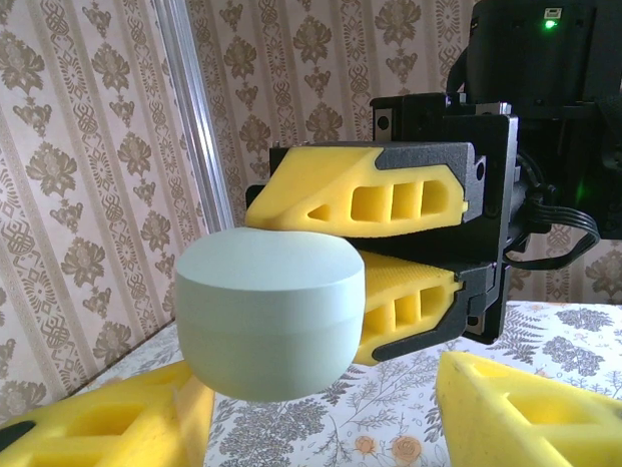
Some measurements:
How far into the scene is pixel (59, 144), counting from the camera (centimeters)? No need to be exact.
54 cm

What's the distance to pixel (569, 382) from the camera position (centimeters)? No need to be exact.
41 cm

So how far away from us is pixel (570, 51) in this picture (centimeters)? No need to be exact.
18 cm

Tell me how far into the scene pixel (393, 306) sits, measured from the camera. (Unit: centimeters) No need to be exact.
12 cm

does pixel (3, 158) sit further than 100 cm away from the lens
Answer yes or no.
No

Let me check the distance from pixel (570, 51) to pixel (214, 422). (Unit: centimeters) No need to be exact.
46 cm

